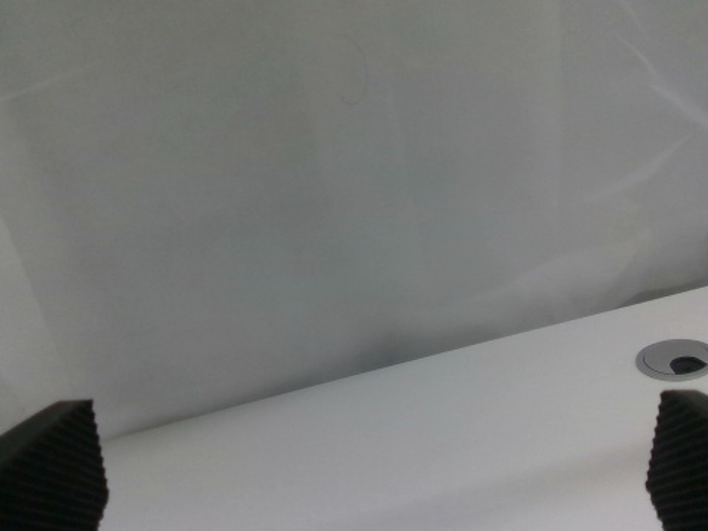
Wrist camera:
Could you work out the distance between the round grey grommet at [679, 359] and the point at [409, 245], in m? 0.235 m
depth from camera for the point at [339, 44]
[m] Maybe 0.542 m.
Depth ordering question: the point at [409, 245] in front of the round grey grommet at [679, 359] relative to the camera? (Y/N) N
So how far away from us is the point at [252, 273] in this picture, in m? That's 0.594 m.
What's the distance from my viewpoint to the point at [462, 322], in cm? The camera is 63.7 cm from the point at [462, 322].
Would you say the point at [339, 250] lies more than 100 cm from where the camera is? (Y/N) N
